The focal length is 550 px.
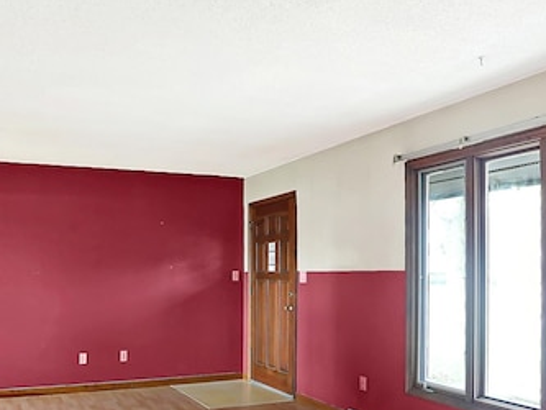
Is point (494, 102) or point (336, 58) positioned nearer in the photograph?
point (336, 58)

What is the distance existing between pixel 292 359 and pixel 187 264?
64.6 inches

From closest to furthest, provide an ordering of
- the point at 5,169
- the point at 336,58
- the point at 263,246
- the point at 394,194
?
1. the point at 336,58
2. the point at 394,194
3. the point at 5,169
4. the point at 263,246

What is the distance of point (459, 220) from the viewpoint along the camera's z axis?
413cm

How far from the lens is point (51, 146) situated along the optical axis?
4.83 meters

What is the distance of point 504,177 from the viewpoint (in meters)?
3.90

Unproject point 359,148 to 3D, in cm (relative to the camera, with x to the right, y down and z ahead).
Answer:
(71, -47, 492)

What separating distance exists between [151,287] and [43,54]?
3717 millimetres

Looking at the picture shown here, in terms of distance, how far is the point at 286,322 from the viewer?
582 cm

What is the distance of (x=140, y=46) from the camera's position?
9.10 feet

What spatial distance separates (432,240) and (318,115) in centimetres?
125

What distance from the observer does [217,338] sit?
6.45m

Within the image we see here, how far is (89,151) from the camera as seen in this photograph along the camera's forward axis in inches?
201

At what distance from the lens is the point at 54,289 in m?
5.53

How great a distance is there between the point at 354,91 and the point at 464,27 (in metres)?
0.95

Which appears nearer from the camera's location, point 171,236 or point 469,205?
point 469,205

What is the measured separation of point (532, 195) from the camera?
3.71 metres

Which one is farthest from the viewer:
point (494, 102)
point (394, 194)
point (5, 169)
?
point (5, 169)

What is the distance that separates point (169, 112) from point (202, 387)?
3386mm

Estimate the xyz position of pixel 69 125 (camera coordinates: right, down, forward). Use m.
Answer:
(-1.58, -0.62, 4.15)

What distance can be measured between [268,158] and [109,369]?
112 inches

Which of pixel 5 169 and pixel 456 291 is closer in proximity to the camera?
pixel 456 291

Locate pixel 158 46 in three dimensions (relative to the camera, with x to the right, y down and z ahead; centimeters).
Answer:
(-58, -79, 279)
